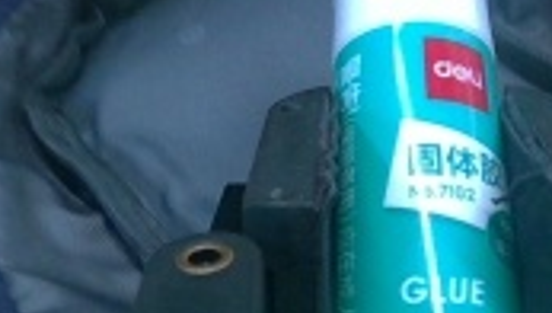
The glue stick at [429, 202] sits 8.0 cm from the camera.
Relative to the camera, the spot at pixel [521, 126] sits at a depth of 8.5 cm.
The camera is separated from the spot at pixel [151, 129] by 16.6 cm.
The spot at pixel [355, 116] and the spot at pixel [33, 292] differ in depth, and the closer of them is the spot at pixel [355, 116].
The depth gap between the spot at pixel [135, 231] and the farther spot at pixel [78, 52] is 2.7 cm.
The camera sees the spot at pixel [59, 301] at a depth of 13.8 cm.
Straight-line distance, the glue stick at [429, 202] to the spot at pixel [521, 126]: 1.7 cm.
